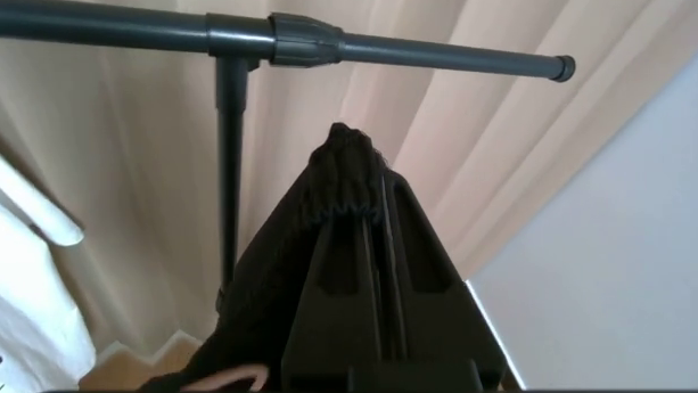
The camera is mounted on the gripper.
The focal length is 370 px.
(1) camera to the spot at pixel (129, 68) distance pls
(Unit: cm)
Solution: about 46 centimetres
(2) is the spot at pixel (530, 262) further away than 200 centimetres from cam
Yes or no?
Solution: no
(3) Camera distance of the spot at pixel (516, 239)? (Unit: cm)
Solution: about 126 centimetres
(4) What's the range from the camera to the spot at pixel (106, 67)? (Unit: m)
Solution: about 0.46 metres
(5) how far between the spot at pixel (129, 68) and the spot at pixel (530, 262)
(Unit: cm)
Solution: about 122 centimetres
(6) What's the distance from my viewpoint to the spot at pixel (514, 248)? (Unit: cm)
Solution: about 128 centimetres
